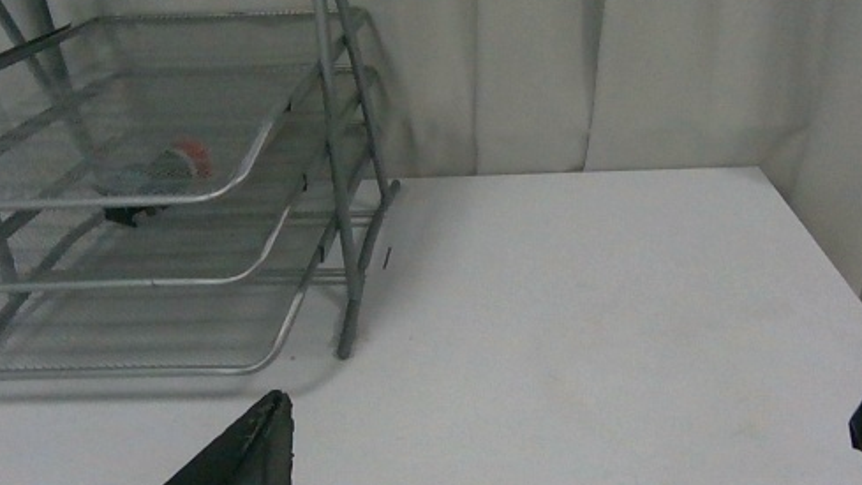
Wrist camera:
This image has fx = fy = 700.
The rack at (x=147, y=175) within 1000 millimeters of the fingers' ends? (yes/no)
Yes
